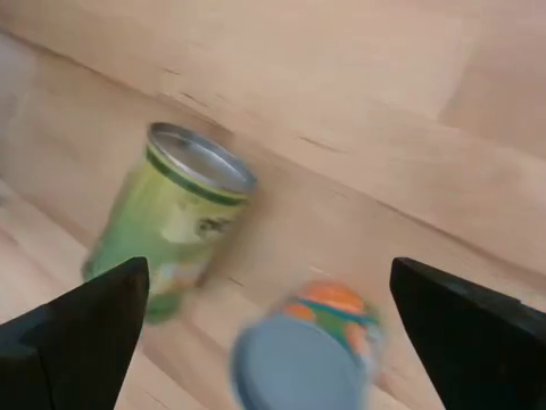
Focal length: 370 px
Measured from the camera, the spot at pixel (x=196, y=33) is 0.240 m away.
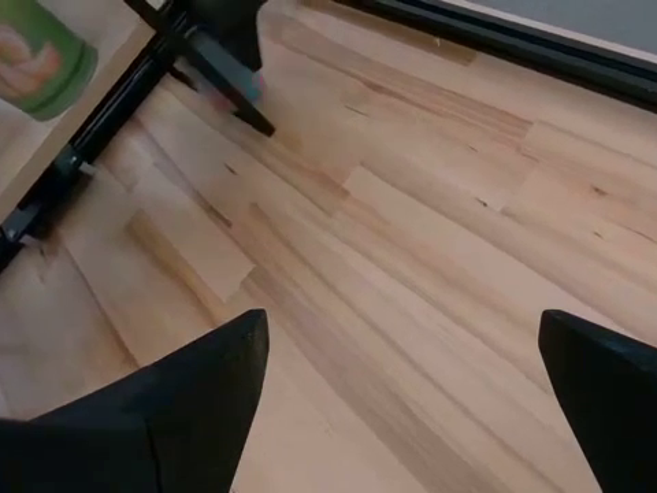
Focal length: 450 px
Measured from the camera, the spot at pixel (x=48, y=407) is 0.439 m away.
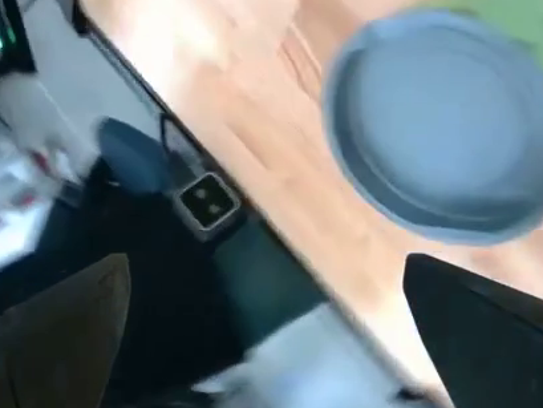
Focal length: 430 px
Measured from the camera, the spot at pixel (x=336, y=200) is 0.289 m away.
